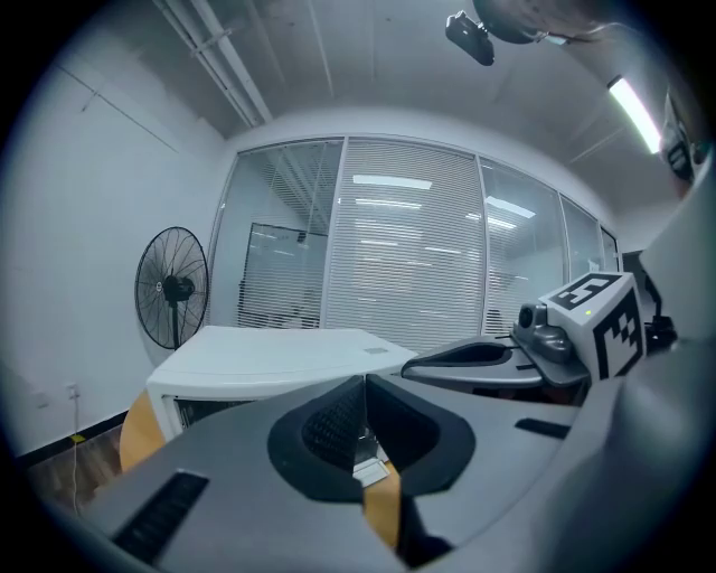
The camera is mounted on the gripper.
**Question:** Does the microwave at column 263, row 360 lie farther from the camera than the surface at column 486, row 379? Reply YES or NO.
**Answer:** YES

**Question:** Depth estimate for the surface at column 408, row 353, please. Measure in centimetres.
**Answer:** Approx. 32.1 centimetres

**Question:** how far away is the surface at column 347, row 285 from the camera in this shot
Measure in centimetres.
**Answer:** Approx. 104.5 centimetres

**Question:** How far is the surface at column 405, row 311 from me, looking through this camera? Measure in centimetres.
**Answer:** Approx. 102.3 centimetres

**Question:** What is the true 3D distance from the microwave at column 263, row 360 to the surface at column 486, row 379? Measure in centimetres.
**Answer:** Approx. 25.6 centimetres

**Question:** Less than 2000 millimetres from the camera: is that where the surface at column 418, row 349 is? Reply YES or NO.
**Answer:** YES

